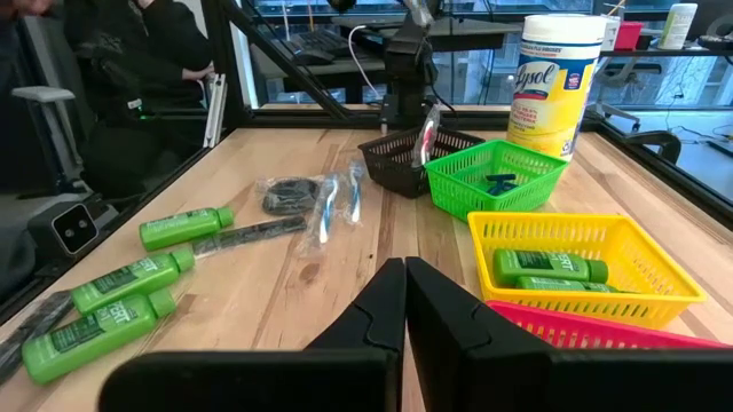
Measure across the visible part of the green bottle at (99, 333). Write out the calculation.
Physical size ≈ 3.3 cm
Edge pixels: (90, 315), (108, 352)
Size in pixels = √((108 - 90)² + (352 - 315)²) = 41 px
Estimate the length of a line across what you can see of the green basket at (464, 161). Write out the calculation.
Physical size ≈ 16.3 cm
Edge pixels: (431, 189), (566, 166)
Size in pixels = √((566 - 431)² + (189 - 166)²) = 137 px
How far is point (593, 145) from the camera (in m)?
0.671
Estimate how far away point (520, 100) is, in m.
0.571
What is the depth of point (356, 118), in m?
0.768
